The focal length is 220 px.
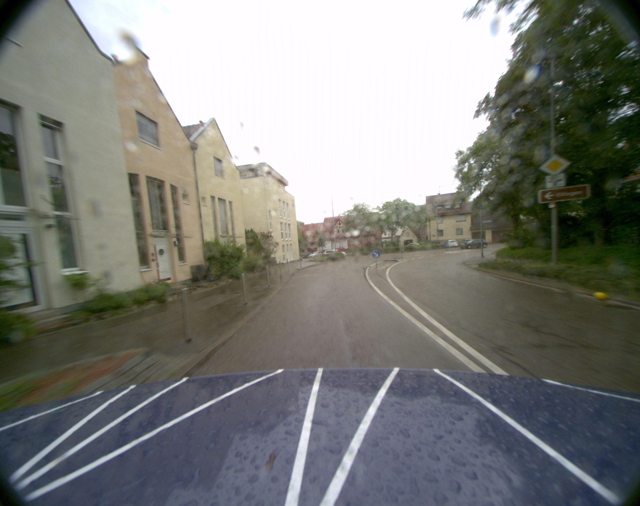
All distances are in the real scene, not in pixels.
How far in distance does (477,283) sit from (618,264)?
460 centimetres

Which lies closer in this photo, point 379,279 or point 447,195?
point 379,279

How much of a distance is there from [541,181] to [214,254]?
16.5 meters

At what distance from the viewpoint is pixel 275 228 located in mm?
24959

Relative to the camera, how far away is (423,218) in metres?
41.4

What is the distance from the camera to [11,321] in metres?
4.95

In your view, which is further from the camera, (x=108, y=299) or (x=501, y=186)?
(x=501, y=186)

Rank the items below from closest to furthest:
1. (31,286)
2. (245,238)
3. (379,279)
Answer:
(31,286)
(379,279)
(245,238)

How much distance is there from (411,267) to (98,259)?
1748cm

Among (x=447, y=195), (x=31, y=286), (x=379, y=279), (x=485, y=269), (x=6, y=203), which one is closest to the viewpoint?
(x=31, y=286)

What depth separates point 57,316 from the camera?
5.69m

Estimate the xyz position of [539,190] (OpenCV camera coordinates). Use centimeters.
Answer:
(926, -278, 954)

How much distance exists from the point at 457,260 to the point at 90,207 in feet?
88.6

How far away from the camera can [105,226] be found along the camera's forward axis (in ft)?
22.8

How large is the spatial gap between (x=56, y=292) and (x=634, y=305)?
1372 cm

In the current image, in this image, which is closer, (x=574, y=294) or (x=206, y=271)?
(x=574, y=294)

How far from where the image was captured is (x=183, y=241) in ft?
38.2

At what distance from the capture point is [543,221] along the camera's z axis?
12859mm

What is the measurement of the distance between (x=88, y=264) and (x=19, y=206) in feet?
7.84

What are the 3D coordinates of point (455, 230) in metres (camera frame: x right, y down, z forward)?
(29.50, -5.37, 49.23)

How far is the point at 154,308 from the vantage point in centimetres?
746

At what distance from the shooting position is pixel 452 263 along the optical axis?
68.2ft

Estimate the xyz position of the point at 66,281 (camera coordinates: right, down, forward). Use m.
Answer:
(-6.61, 0.68, 5.82)
